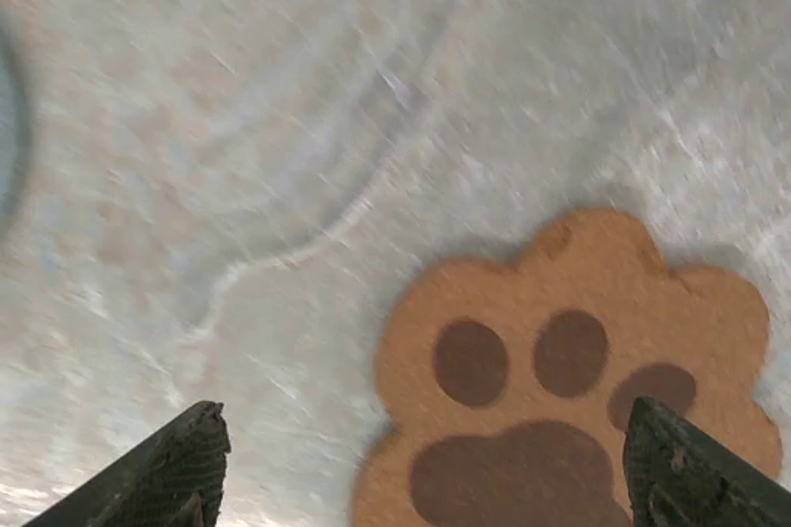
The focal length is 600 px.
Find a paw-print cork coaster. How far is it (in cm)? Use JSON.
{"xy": [515, 371], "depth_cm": 15.9}
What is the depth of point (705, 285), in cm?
16.0
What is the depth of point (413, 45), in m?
0.151
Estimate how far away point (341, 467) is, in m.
0.164
